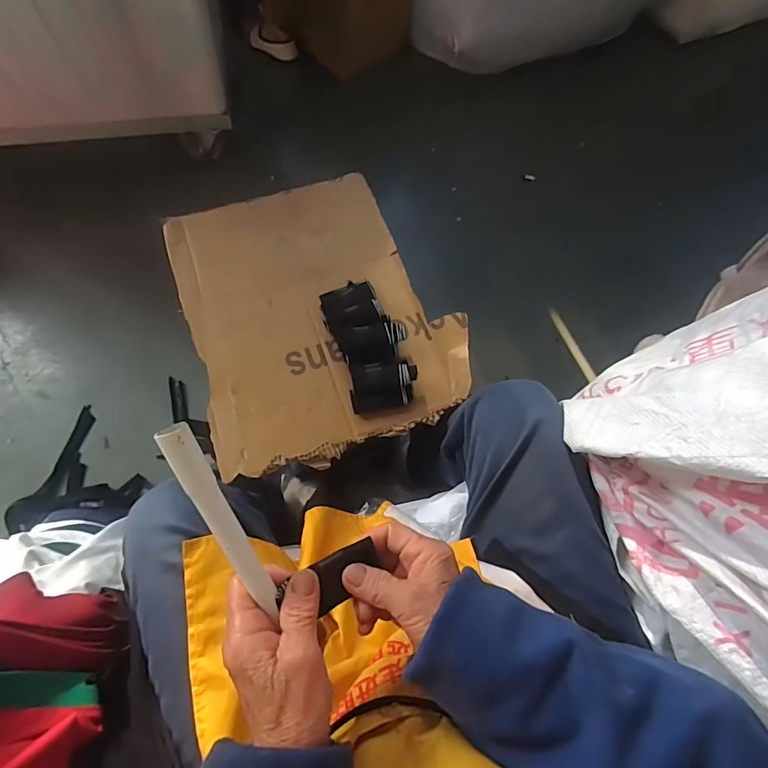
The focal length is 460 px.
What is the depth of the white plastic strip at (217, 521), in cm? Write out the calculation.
Edges: (169, 428), (274, 620)
Physical span ≈ 13.4 cm
Apparent span = sqrt((274 - 169)^2 + (620 - 428)^2) = 219 px
Depth = focal length * physical span / apparent span = 460 * 13.4 / 219 = 28.1 cm
